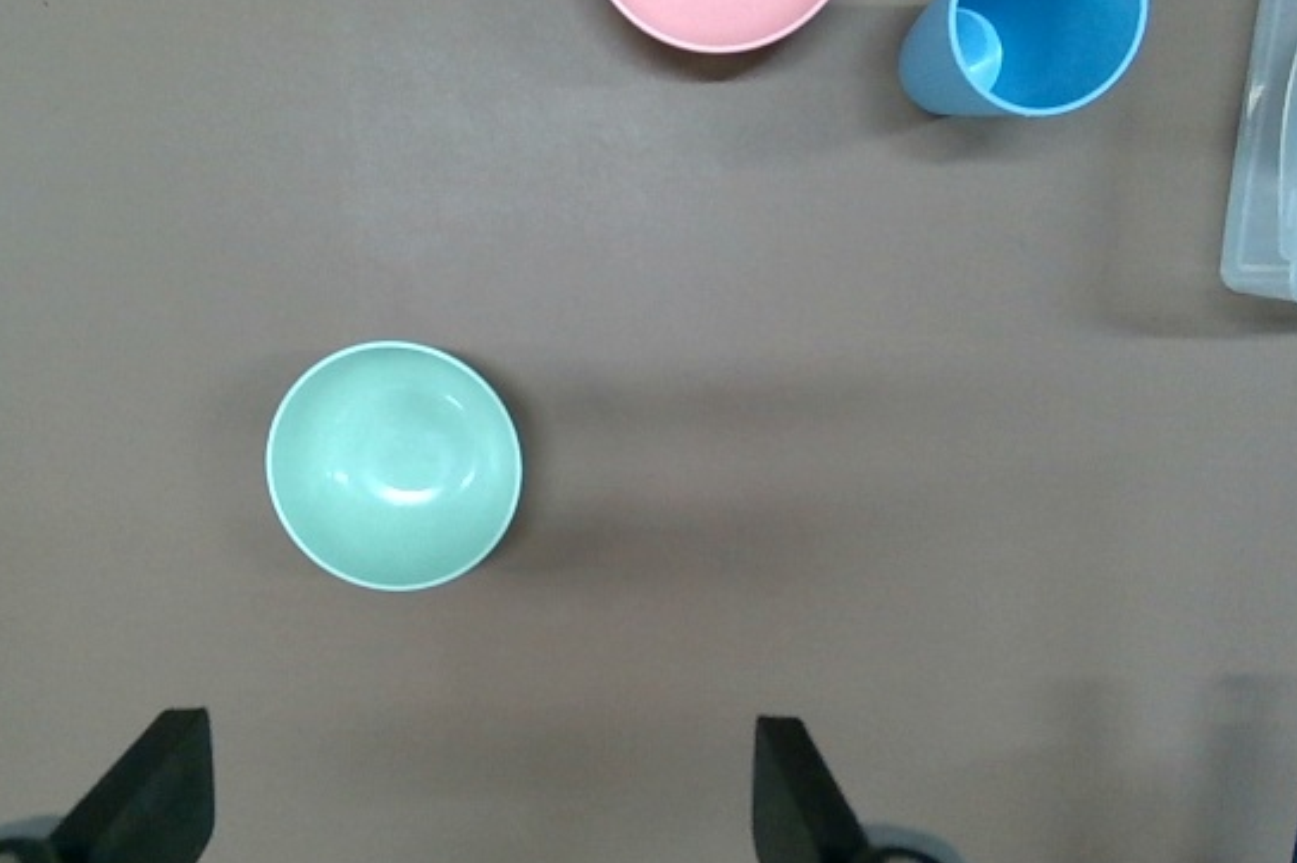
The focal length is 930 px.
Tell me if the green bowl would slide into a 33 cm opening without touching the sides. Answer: yep
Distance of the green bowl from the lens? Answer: about 53.7 cm
